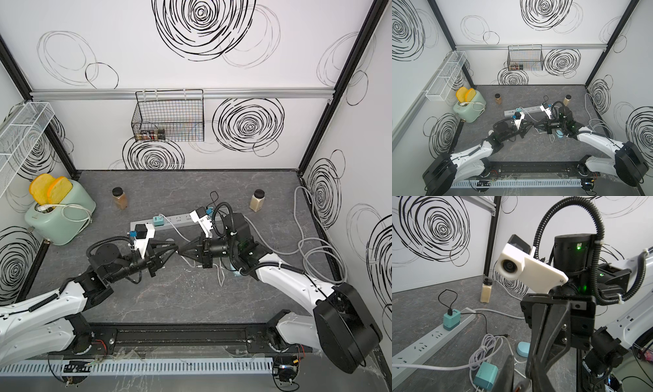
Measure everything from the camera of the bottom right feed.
If I'm looking through this camera, how far away is the point at (478, 353)?
a) 7.7 cm
b) 15.2 cm
c) 30.0 cm
Answer: c
Depth reading at the point at (562, 342)?
a) 8.6 cm
b) 5.2 cm
c) 14.1 cm
d) 3.2 cm
Answer: c
Please determine how far apart the loose teal charger at (485, 376) and the light blue case at (523, 349) are.
a) 13.5 cm
b) 7.5 cm
c) 24.4 cm
d) 44.2 cm
Answer: a
